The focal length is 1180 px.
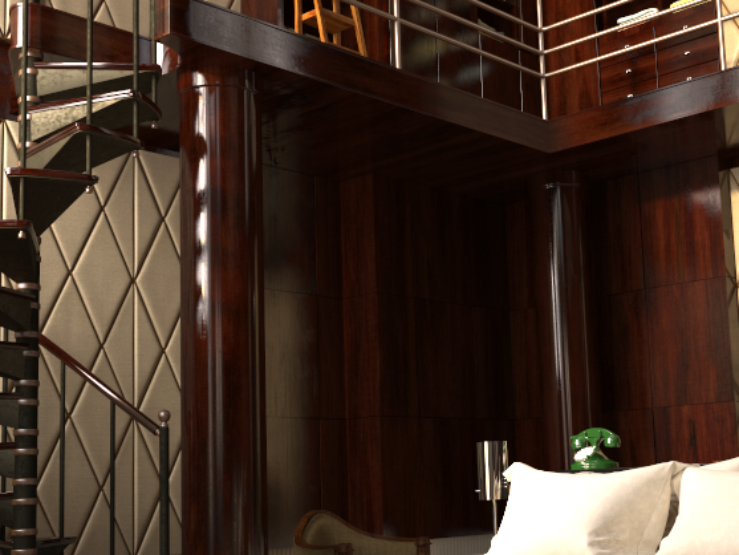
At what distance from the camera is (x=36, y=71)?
4.28 metres

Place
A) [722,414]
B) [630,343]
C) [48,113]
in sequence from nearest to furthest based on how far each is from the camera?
[48,113], [722,414], [630,343]

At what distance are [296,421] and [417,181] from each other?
4.63 ft

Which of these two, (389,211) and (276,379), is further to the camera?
(389,211)

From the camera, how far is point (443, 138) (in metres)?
5.40

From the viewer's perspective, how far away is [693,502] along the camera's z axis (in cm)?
251

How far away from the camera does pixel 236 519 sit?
13.7ft

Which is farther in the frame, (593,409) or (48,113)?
(593,409)

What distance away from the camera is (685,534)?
246 cm

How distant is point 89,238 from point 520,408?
8.51 ft

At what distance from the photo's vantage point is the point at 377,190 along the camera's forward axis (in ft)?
19.5

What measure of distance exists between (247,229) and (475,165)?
180 cm

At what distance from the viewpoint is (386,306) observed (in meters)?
5.86

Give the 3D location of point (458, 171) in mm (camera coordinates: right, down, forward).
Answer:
(452, -533, 5959)

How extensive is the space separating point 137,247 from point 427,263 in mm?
1616

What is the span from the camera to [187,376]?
4295mm

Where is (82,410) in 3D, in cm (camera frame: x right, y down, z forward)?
(-116, 54, 487)

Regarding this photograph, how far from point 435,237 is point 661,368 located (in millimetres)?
1355

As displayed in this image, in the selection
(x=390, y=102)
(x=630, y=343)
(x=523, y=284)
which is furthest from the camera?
(x=523, y=284)

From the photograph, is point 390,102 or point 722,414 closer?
point 390,102

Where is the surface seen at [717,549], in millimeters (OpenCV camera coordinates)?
(723, 564, 2389)

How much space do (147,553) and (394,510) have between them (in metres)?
1.27

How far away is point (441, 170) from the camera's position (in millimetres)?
5930
